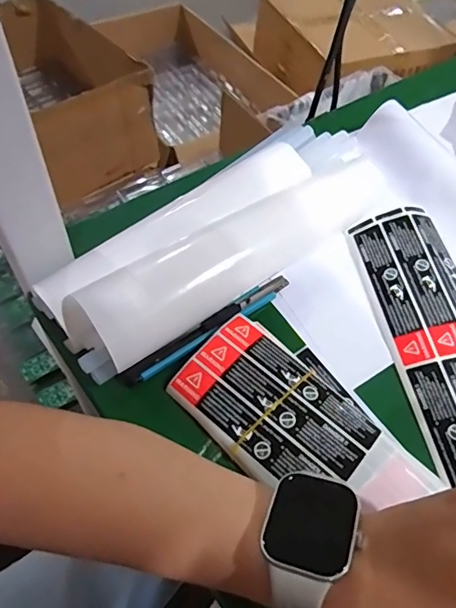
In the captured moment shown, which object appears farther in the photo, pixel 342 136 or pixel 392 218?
pixel 342 136

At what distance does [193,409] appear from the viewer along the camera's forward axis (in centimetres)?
30.3

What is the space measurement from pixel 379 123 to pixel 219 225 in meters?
0.210

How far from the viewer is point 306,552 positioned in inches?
8.19

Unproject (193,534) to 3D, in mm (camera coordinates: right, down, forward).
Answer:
(-16, 109, 227)

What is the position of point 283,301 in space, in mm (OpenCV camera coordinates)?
(42, -2, 363)

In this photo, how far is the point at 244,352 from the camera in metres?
0.317

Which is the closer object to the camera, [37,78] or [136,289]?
[136,289]

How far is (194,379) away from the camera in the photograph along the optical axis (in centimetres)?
30.9

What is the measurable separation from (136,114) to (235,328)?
975 millimetres

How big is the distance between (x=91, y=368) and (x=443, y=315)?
0.807ft

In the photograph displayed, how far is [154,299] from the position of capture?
32.4 centimetres

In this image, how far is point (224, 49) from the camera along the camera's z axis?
68.13 inches

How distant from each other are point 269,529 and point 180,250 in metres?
0.196

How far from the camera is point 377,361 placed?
0.337 metres

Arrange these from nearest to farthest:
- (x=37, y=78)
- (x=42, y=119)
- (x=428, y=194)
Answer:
(x=428, y=194), (x=42, y=119), (x=37, y=78)

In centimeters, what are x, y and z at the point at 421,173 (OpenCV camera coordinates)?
(17.1, -11.5, 42.4)

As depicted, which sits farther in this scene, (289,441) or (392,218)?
(392,218)

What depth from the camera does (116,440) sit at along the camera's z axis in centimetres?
27.0

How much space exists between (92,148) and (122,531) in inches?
44.03

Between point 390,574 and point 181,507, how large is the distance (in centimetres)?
9.6

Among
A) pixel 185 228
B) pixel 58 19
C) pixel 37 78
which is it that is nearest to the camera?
pixel 185 228

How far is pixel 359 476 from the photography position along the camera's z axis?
0.900ft
